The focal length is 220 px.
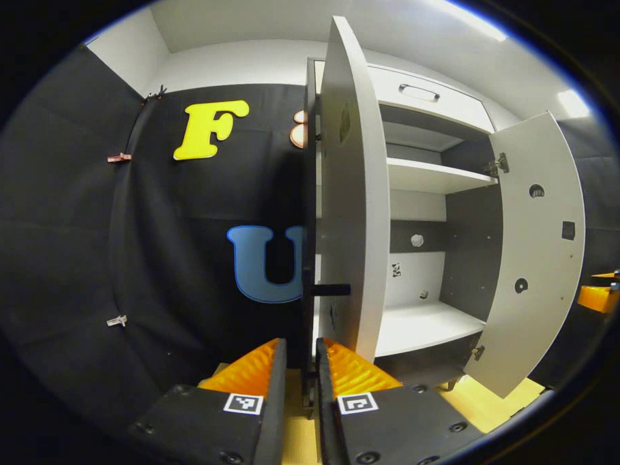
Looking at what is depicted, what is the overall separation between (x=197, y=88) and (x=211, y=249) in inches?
31.44

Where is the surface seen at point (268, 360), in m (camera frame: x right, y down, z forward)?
(-0.022, 0.079, 0.099)

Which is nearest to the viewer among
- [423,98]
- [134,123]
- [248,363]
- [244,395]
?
[244,395]

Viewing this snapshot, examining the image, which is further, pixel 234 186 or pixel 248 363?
pixel 234 186

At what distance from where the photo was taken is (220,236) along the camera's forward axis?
0.677 m

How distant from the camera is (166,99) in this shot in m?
0.627

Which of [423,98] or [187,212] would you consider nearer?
[423,98]

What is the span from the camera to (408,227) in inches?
25.37

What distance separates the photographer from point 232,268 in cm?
68.2

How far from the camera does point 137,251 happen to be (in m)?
0.621

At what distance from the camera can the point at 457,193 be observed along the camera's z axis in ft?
1.947

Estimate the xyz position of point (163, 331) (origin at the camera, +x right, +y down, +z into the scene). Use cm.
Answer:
(-57.7, 44.7, 63.6)

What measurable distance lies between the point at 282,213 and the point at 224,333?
537 mm

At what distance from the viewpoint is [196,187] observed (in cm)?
66.3

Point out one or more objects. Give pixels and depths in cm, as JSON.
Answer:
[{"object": "shoe cabinet", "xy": [428, 213], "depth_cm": 65.2}, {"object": "dark handle", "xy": [331, 289], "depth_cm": 13.8}]

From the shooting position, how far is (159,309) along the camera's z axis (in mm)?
638

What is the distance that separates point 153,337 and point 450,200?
1.282 meters

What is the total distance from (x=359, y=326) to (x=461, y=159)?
69.5 centimetres
